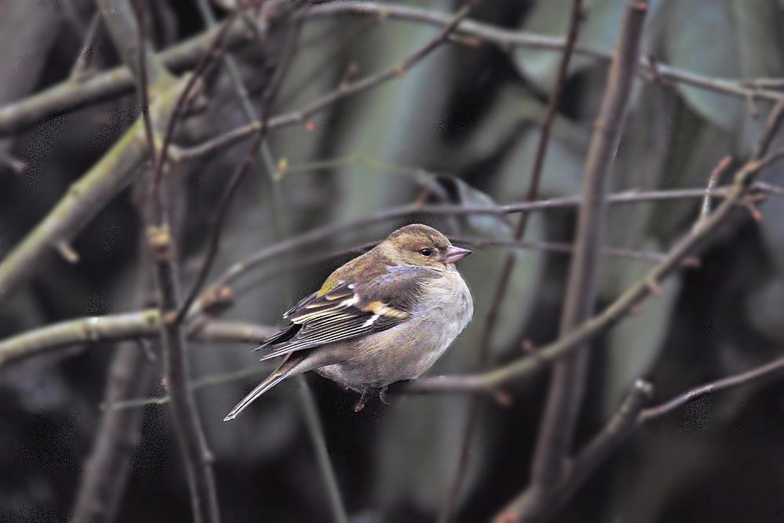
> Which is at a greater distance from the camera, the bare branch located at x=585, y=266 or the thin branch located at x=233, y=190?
The thin branch, it's more distant.
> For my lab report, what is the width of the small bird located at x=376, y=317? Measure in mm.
Maybe 56mm.
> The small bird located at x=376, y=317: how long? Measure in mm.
It measures roughly 127mm.
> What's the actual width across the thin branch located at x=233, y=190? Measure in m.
It measures about 0.006m.
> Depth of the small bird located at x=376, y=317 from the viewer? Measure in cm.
Approximately 55.9cm.
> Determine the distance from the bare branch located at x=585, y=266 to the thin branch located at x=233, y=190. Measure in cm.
Close to 20.4cm.
